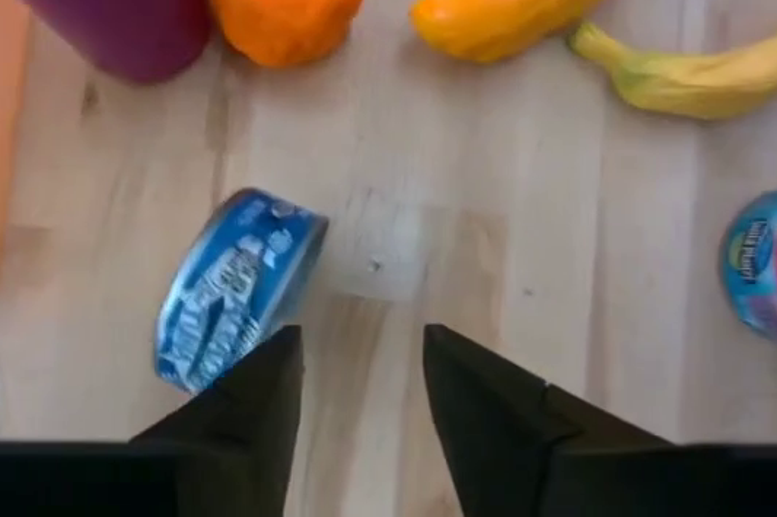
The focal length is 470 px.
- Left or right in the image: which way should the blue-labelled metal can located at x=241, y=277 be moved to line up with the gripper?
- right
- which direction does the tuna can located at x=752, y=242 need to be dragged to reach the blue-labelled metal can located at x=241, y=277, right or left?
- left
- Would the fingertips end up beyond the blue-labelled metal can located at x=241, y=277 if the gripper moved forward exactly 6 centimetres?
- yes
